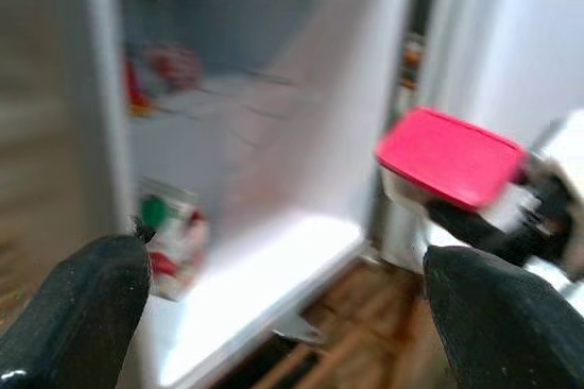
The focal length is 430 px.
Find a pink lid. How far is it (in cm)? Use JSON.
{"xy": [464, 164], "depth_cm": 27.6}
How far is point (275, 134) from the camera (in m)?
0.581
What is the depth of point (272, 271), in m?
0.484
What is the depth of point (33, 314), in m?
0.065
